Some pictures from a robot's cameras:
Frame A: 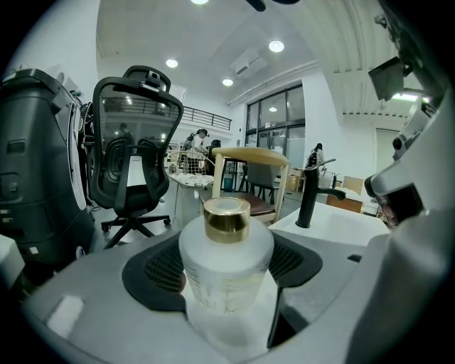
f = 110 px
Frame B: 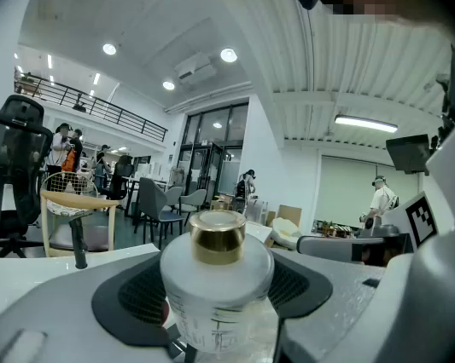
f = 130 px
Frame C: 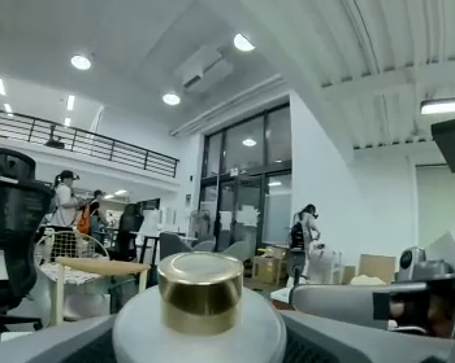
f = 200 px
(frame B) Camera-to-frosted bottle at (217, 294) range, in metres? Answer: 0.05 m.
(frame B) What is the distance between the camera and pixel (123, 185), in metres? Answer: 2.03 m.
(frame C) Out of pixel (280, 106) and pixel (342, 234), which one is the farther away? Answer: Pixel (280, 106).
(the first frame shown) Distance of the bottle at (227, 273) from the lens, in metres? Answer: 0.05 m.
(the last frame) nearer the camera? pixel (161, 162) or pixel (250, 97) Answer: Pixel (250, 97).
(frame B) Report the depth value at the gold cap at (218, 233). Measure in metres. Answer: 0.05 m.
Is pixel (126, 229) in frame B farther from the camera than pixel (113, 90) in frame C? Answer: No.
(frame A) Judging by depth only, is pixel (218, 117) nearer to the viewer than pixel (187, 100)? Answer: No.
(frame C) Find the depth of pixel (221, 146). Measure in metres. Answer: 6.52 m.
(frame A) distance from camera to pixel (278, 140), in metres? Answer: 4.40 m.
